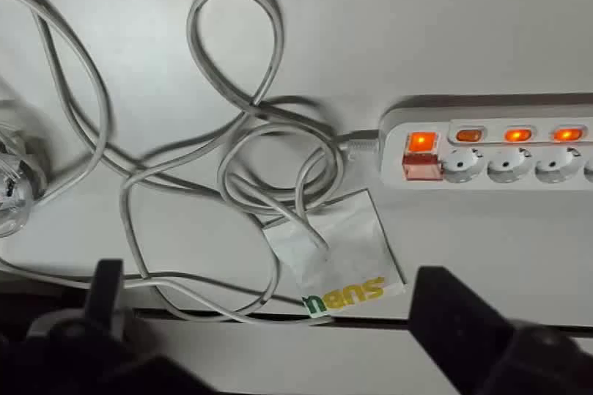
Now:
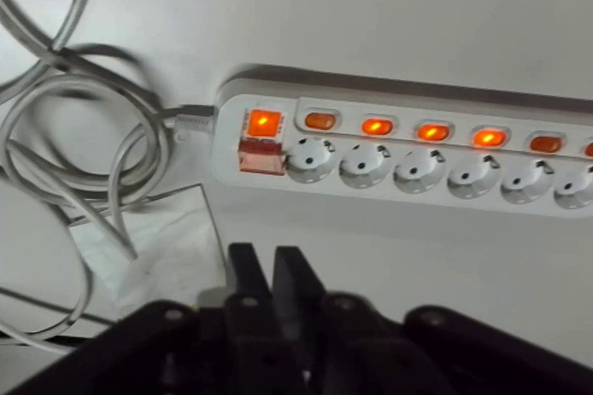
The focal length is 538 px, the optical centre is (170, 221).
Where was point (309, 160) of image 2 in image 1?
[460, 164]
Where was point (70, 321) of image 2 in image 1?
[263, 301]
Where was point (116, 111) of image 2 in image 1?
[300, 141]
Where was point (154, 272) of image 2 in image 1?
[331, 260]
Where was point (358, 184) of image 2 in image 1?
[503, 179]
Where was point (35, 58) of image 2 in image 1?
[240, 111]
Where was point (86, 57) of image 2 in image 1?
[278, 106]
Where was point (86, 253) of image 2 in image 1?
[276, 248]
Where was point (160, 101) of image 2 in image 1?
[334, 130]
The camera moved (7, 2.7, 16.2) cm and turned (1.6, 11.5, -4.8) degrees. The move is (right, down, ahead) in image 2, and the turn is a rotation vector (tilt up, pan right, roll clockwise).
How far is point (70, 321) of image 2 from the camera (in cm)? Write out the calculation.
Same point in image 1: (263, 301)
Lens distortion: small
Corrected for the turn = (263, 301) rotated by (-1.6, -11.5, 4.8) degrees = (147, 318)
Shift in x = 147 - 70 = 77 px
Pixels from centre = 147 - 170 = -23 px
Depth = (focal length * move right - pixels from centre * move ahead) / shift = (538 * 7 - (-23) * 16.2) / 77 = (3766 - (-372.6)) / 77 = 4138.6 / 77 = 53.7 cm
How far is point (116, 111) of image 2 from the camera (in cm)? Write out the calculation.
Same point in image 1: (300, 141)
Lens distortion: small
Corrected for the turn = (300, 141) rotated by (-1.6, -11.5, 4.8) degrees = (195, 165)
Shift in x = 195 - 116 = 79 px
Pixels from centre = 195 - 170 = 25 px
Depth = (focal length * move right - pixels from centre * move ahead) / shift = (538 * 7 - 25 * 16.2) / 79 = (3766 - 405) / 79 = 3361 / 79 = 42.5 cm
